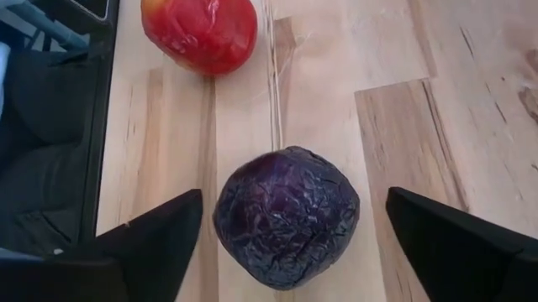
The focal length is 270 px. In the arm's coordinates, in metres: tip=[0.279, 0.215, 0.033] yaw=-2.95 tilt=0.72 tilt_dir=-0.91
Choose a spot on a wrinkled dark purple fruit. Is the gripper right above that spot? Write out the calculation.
Wrinkled dark purple fruit: pixel (286, 216)
Spot straight below the gripper: (301, 198)
Offset right in the image ≈ -0.003 m
Offset up in the image ≈ -0.008 m
Image right, in the arm's axes = (cos(yaw), sin(yaw)) = (cos(-2.95), sin(-2.95)) = (-0.982, -0.190)
Image up, in the arm's axes = (-sin(yaw), cos(yaw)) = (0.190, -0.982)
Move = offset right * image right + offset up * image up = -0.003 * (-0.982, -0.190) + (-0.008) * (0.190, -0.982) = (0.001, 0.008) m
Goal = tip + move = (0.279, 0.215) + (0.001, 0.008) = (0.280, 0.223) m
Length of the move = sqrt(0.001^2 + 0.008^2) = 0.008 m
Lined up (within 0.02 m)? 0.008 < 0.02, so yes
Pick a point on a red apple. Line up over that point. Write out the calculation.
Red apple: pixel (200, 31)
Spot straight below the gripper: (301, 198)
Offset right in the image ≈ -0.050 m
Offset up in the image ≈ 0.086 m
Image right, in the arm's axes = (cos(yaw), sin(yaw)) = (cos(-2.95), sin(-2.95)) = (-0.982, -0.190)
Image up, in the arm's axes = (-sin(yaw), cos(yaw)) = (0.190, -0.982)
Move = offset right * image right + offset up * image up = -0.050 * (-0.982, -0.190) + 0.086 * (0.190, -0.982) = (0.065, -0.075) m
Goal = tip + move = (0.279, 0.215) + (0.065, -0.075) = (0.344, 0.140) m
Length of the move = sqrt(0.065^2 + (-0.075)^2) = 0.099 m
Lined up already (within 0.02 m)? 0.099 >= 0.02, so no
